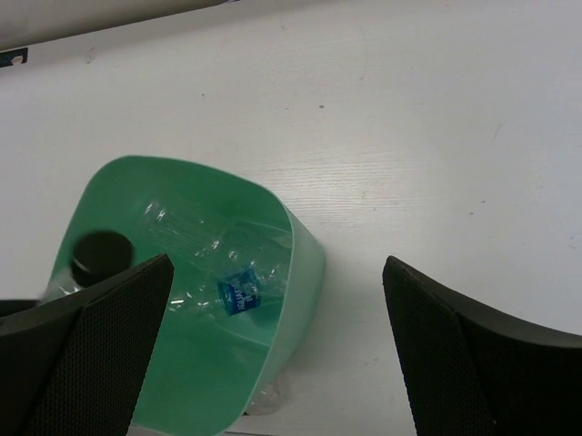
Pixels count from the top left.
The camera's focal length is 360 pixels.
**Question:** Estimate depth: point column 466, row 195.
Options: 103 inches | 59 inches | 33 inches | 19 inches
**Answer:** 19 inches

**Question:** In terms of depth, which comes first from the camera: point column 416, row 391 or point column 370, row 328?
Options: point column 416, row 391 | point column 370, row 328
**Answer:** point column 416, row 391

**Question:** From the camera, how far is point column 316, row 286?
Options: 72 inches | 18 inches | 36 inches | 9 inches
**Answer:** 18 inches

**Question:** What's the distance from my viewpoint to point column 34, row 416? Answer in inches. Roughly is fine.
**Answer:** 3 inches

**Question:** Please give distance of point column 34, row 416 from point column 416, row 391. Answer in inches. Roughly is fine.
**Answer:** 4 inches

